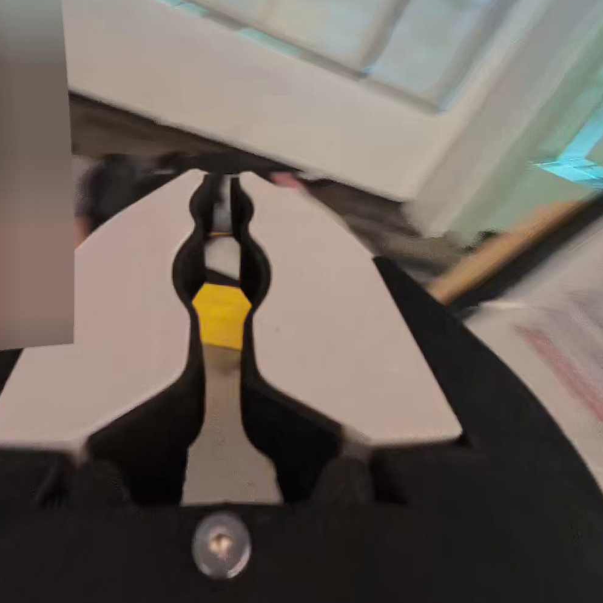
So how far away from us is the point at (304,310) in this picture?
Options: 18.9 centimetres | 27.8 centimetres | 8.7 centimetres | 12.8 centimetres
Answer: 8.7 centimetres
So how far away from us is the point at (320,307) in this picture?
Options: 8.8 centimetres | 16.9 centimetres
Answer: 8.8 centimetres
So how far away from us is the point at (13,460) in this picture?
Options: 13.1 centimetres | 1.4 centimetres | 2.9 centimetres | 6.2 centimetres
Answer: 6.2 centimetres
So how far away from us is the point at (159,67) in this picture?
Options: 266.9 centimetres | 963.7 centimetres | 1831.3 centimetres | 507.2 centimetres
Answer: 266.9 centimetres
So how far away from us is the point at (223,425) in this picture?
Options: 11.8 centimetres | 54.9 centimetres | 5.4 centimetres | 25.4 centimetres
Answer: 54.9 centimetres
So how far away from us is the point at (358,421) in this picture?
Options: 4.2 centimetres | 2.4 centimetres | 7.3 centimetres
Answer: 7.3 centimetres
